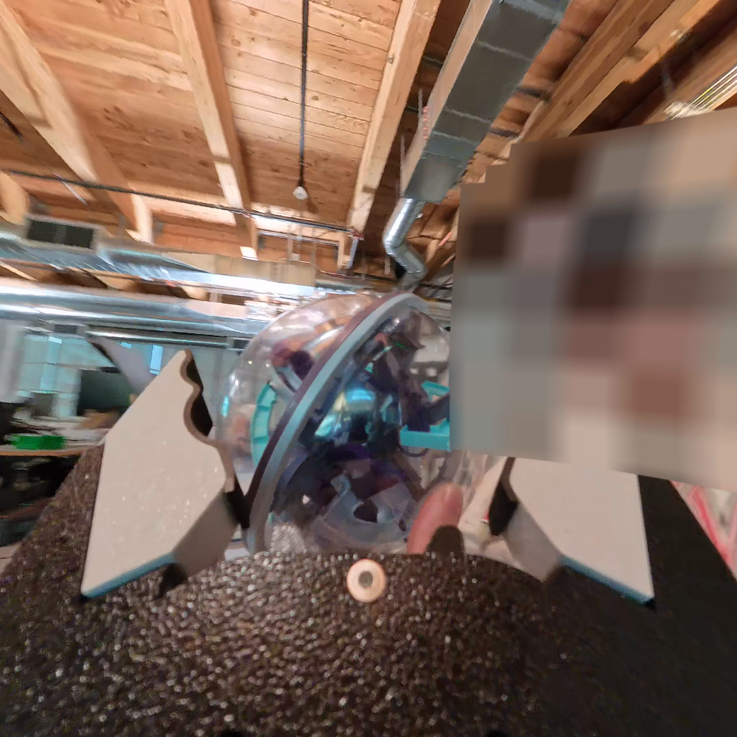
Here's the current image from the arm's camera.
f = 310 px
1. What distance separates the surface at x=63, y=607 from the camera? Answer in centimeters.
5.0 centimeters
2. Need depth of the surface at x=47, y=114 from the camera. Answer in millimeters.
2292 millimeters
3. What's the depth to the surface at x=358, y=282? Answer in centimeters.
405.9 centimeters
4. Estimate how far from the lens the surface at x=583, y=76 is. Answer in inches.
79.2 inches
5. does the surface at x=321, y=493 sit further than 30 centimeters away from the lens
No
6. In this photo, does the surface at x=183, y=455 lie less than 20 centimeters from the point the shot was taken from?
Yes
